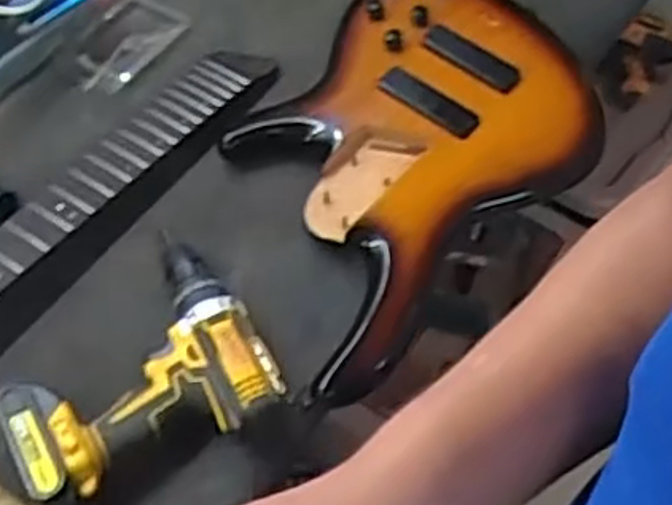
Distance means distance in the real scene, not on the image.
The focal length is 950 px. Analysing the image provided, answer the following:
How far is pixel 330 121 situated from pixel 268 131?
0.062 m

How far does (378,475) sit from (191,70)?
0.692 meters

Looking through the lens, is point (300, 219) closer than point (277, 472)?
No

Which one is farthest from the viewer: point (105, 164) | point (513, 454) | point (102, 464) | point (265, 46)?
point (265, 46)

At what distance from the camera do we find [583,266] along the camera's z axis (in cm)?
45.4

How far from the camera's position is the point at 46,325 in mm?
845

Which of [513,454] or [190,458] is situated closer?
[513,454]

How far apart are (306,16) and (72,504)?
0.577 m

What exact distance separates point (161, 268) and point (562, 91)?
437mm

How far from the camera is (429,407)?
0.403 metres

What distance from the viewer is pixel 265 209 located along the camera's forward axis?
0.917 meters

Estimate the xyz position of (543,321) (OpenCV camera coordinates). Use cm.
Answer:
(9.5, 3.1, 43.3)

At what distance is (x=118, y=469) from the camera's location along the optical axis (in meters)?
0.757

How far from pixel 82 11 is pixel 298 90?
0.245m

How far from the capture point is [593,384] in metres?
0.426

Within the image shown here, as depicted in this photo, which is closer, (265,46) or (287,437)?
(287,437)

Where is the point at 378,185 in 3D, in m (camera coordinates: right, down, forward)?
(0.041, -0.065, 0.918)

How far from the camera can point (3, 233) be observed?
85.6cm

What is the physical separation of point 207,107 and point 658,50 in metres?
0.886

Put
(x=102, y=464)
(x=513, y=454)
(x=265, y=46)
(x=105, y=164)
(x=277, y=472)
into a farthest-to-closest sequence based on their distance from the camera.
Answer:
(x=265, y=46), (x=105, y=164), (x=277, y=472), (x=102, y=464), (x=513, y=454)

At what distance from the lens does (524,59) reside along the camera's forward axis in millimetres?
979

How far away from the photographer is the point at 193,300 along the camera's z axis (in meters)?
0.814

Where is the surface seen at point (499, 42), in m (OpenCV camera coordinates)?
(0.173, -0.223, 0.993)
